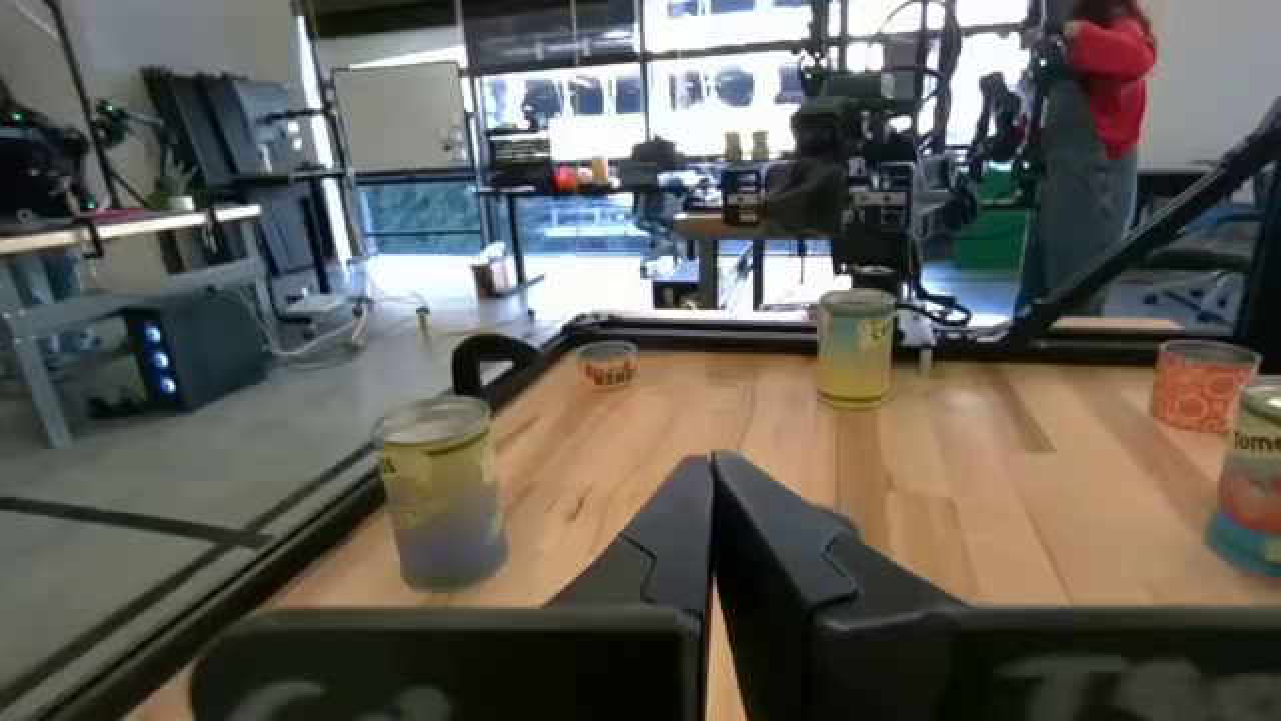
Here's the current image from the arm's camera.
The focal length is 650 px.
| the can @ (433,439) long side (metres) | 0.112 |
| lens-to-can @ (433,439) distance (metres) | 0.358 |
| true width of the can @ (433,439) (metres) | 0.063 |
